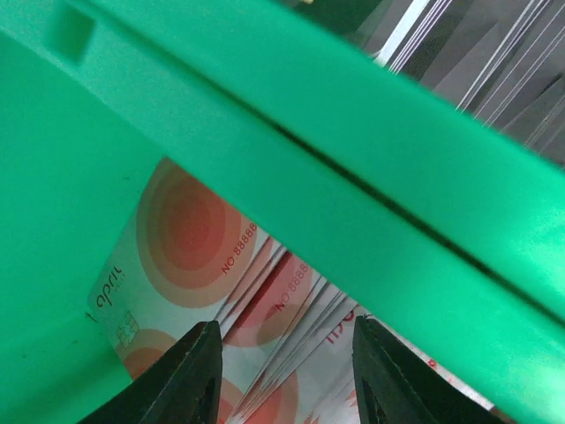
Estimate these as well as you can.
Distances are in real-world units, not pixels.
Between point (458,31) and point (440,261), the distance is 7.3cm.
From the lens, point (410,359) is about 6.9cm away.
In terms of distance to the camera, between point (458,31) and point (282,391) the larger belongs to point (282,391).
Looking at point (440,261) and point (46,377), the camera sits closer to point (440,261).
